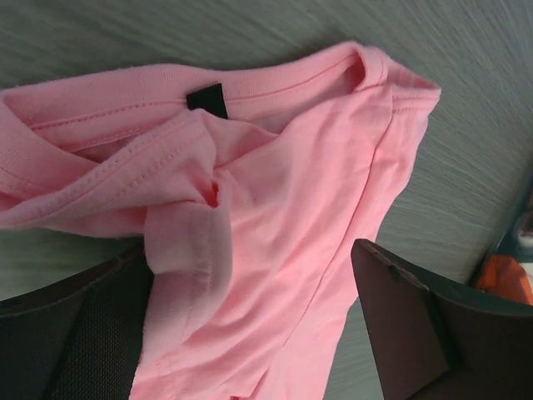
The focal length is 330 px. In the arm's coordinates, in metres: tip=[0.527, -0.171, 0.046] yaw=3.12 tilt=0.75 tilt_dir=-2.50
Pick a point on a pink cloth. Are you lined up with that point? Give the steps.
Pink cloth: at (251, 206)
Going straight down, the gripper lands at: (240, 227)
Offset right in the picture ≈ 0.006 m
Offset up in the picture ≈ 0.011 m
Picture right, in the arm's axes = (cos(yaw), sin(yaw)) = (cos(3.12), sin(3.12)) = (-1.000, 0.022)
Picture up, in the arm's axes = (-sin(yaw), cos(yaw)) = (-0.022, -1.000)
Move = offset right × picture right + offset up × picture up = 0.006 × (-1.000, 0.022) + 0.011 × (-0.022, -1.000) = (-0.006, -0.011) m
Target = tip + move = (0.527, -0.171) + (-0.006, -0.011) = (0.521, -0.182) m
Distance to move = √((-0.006)² + (-0.011)²) = 0.013 m
Lined up (within 0.02 m)? 0.013 < 0.02, so yes
